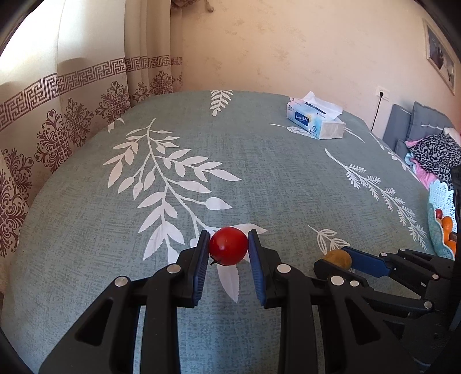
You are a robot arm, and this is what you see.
- To bring the tissue box @ <303, 113> to the middle of the view, should the image content be dragged left or right?
a: left
b: right
- a
- Set down on a tray, which would leave more free space on it, the red fruit @ <228, 243> or the tissue box @ <303, 113>?
a: the tissue box
b: the red fruit
- b
- If the red fruit @ <228, 243> rested centered on top of the tissue box @ <303, 113>, would it hide the tissue box @ <303, 113> from a camera looking straight down?
a: no
b: yes
- a
